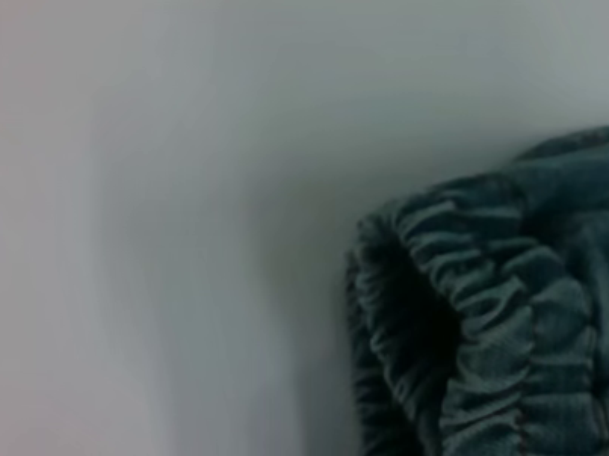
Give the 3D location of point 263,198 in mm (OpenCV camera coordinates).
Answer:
(-10, -7, 227)

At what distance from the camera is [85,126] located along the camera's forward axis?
0.695ft

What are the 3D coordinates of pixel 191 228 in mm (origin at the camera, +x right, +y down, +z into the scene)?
(-26, 0, 215)

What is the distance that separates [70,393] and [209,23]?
103mm

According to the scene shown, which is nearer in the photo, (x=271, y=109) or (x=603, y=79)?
(x=271, y=109)

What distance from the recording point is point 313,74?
0.816 ft

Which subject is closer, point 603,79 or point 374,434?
point 374,434

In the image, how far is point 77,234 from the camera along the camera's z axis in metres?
0.20

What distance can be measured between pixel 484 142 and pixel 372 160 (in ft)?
0.14

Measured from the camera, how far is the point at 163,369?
0.20m

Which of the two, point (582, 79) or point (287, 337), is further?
point (582, 79)

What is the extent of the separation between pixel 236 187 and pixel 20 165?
5.0 cm

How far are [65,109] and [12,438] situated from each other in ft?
0.25

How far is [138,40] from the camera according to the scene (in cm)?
22.7

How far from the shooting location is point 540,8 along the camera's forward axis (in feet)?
1.00

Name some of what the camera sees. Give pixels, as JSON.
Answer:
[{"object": "gathered waistband", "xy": [517, 405]}]

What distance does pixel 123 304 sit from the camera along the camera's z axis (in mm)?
200

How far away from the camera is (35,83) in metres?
0.21
